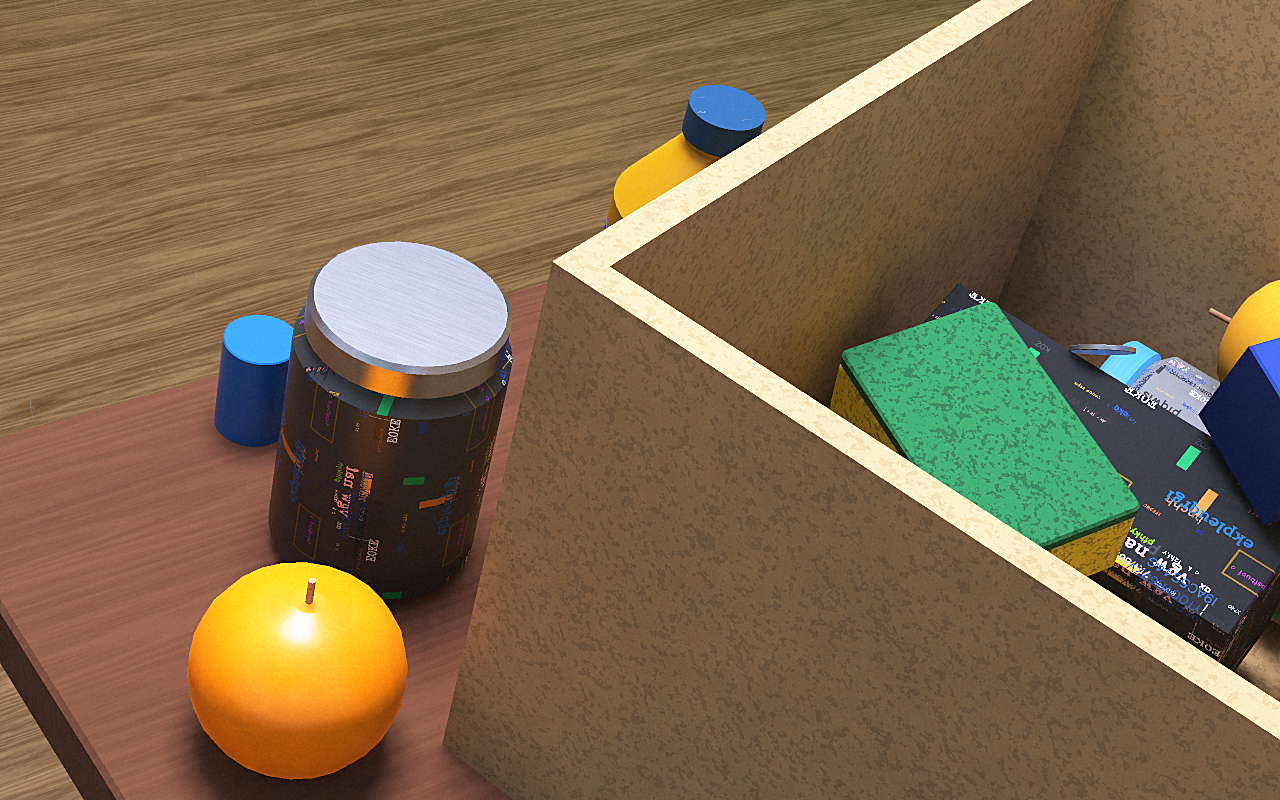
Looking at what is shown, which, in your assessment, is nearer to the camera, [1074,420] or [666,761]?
[666,761]

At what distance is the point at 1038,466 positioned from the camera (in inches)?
29.89

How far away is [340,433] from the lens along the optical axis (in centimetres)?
77.0

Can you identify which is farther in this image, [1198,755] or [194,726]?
[194,726]

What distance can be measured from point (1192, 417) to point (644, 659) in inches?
12.25

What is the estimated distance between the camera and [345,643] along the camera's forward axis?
72.3 centimetres

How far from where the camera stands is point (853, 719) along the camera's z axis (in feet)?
2.123

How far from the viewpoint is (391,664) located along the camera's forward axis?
28.95 inches

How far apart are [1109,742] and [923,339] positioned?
231mm

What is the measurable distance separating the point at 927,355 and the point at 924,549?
195 mm

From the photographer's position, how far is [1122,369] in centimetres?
91.4

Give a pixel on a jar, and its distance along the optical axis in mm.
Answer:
[390,416], 759 mm

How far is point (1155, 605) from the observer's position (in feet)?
2.592

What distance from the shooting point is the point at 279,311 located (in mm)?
2105

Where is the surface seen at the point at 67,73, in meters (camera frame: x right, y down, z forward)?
(-0.604, -0.345, 2.322)

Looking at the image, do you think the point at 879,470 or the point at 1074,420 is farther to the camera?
the point at 1074,420

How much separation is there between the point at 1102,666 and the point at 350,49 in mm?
1993

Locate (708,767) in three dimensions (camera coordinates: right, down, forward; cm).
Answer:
(2.2, 11.6, 69.7)

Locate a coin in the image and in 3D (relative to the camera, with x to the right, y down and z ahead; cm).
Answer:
(1102,349), at (17.3, -1.9, 82.3)
